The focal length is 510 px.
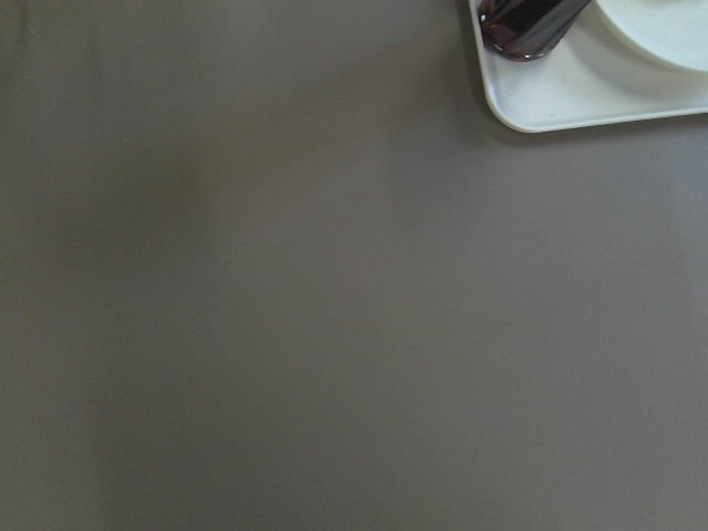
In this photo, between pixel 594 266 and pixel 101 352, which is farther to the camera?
pixel 594 266

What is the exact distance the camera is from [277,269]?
0.370 meters

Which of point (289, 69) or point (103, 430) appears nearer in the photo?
point (103, 430)

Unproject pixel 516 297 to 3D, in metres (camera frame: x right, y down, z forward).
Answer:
(0.119, 0.021, 0.378)

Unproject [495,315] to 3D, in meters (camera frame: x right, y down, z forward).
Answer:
(0.103, 0.035, 0.376)

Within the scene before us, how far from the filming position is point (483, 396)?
0.370 metres

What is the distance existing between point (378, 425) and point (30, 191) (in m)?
0.298

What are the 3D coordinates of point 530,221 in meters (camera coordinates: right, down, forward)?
(0.131, -0.035, 0.384)

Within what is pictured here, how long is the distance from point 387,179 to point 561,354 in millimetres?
180

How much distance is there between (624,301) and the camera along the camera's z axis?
1.254 ft

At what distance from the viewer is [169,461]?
354 mm

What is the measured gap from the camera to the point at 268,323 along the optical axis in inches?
14.43

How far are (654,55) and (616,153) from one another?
84mm

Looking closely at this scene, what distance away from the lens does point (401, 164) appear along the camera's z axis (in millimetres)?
382

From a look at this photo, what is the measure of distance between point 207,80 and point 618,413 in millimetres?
388

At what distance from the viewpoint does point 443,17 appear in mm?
394

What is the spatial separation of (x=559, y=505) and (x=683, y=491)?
3.67 inches

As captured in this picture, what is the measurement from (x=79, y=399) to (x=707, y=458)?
1.483 ft

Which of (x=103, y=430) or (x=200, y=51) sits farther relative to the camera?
(x=200, y=51)

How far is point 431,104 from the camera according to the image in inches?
15.26

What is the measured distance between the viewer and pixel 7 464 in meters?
0.349
